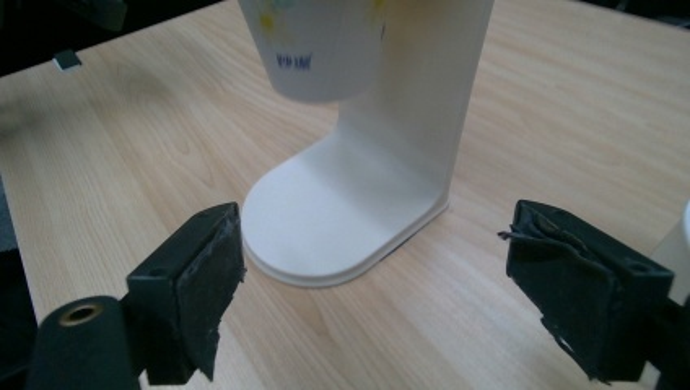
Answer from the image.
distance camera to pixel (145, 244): 23.1 cm.
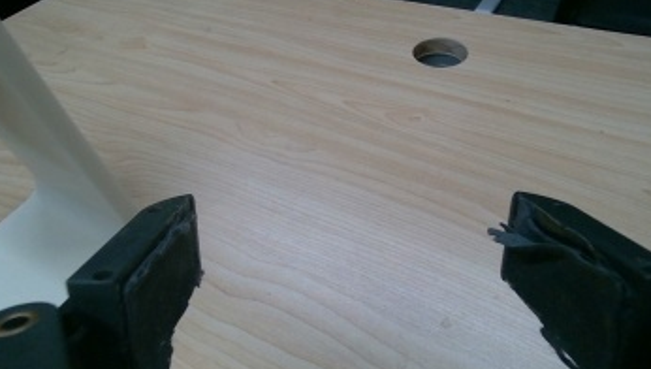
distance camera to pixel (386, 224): 26.6 cm.
